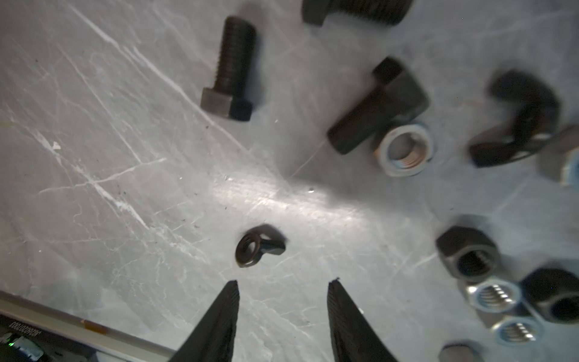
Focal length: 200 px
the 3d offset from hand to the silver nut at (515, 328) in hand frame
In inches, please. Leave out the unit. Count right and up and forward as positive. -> [5.3, -1.5, 0.3]
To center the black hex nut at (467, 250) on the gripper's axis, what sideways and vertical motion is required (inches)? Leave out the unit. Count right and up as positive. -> [3.7, 0.4]
